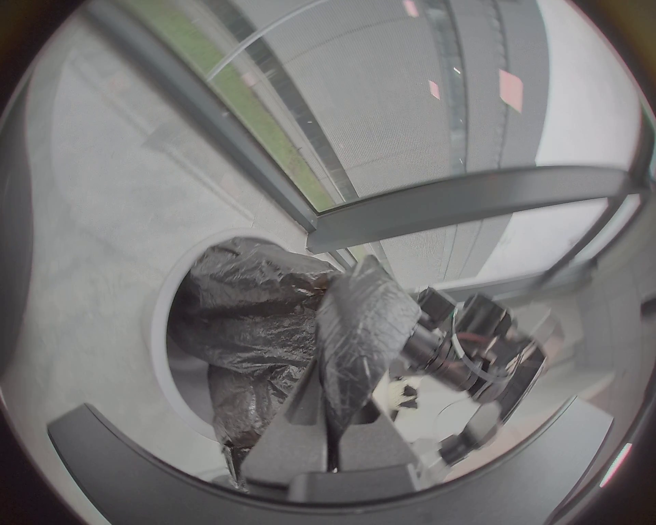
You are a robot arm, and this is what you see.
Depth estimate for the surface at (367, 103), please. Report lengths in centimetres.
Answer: Maybe 35.7 cm.
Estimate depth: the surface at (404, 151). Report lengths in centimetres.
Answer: Roughly 47.5 cm.
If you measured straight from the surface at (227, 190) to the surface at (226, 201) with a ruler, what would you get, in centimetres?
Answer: My estimate is 3.2 cm.
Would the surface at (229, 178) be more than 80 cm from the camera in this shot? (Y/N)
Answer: N
